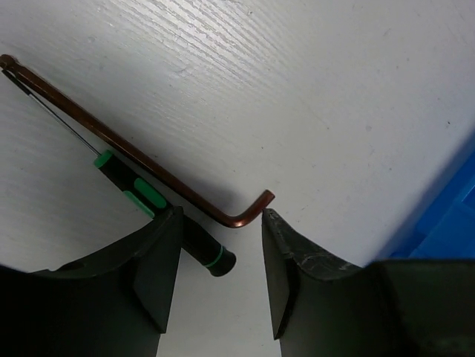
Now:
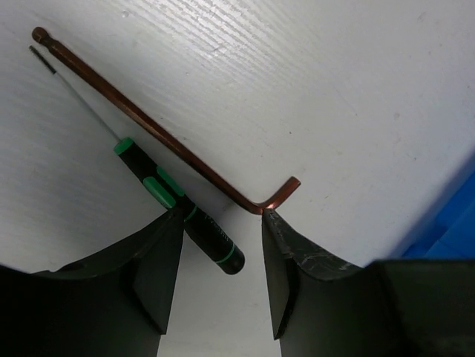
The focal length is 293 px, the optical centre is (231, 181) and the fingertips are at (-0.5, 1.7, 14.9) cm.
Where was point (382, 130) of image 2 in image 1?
[355, 142]
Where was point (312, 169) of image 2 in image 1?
[286, 182]
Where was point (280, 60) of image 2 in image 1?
[248, 78]
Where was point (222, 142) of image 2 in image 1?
[194, 158]
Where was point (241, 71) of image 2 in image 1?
[209, 90]
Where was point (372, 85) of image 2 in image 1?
[342, 100]
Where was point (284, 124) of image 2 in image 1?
[256, 139]
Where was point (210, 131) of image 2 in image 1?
[181, 148]
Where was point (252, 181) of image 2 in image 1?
[227, 195]
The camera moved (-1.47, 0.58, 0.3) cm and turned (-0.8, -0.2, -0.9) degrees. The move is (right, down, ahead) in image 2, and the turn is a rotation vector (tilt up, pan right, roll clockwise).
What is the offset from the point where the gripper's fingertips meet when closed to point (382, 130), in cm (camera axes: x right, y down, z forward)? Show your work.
Match in image 1: (355, 142)
Lens distortion: small
With the camera's turn undone = (355, 142) rotated by (0.8, 0.2, 0.9) degrees = (357, 140)
Shift in x = 357 - 382 = -25 px
Pixels from centre = 357 - 231 = 126 px
Depth = (focal length * move right - pixels from centre * move ahead) / shift = (293 * (-1.47) - 126 * 0.3) / (-25) = (-430.71 - 37.8) / (-25) = -468.51 / (-25) = 18.7 cm
Right of the camera = (x - centre x) * depth / focal length = (382 - 231) * 18.7 / 293 = 9.6 cm
Down from the camera = (y - centre y) * depth / focal length = (130 - 181) * 18.7 / 293 = -3.3 cm
From the fingertips = (right, down, depth) - fingertips = (9.6, -3.3, 18.7) - (-0.5, 1.7, 14.9) = (10.1, -5.0, 3.8) cm
Between the fingers? no
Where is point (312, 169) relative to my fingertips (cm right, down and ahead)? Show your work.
Match in image 1: (286, 182)
Lens distortion: small
With the camera's turn undone = (286, 182) rotated by (0.8, 0.2, 0.9) degrees = (287, 179)
Shift in x = 287 - 312 = -25 px
Pixels from centre = 287 - 231 = 56 px
Depth = (focal length * move right - pixels from centre * move ahead) / shift = (293 * (-1.47) - 56 * 0.3) / (-25) = (-430.71 - 16.8) / (-25) = -447.51 / (-25) = 17.9 cm
Right of the camera = (x - centre x) * depth / focal length = (312 - 231) * 17.9 / 293 = 4.9 cm
Down from the camera = (y - centre y) * depth / focal length = (169 - 181) * 17.9 / 293 = -0.7 cm
From the fingertips = (right, down, depth) - fingertips = (4.9, -0.7, 17.9) - (-0.5, 1.7, 14.9) = (5.4, -2.4, 3.0) cm
Between the fingers? no
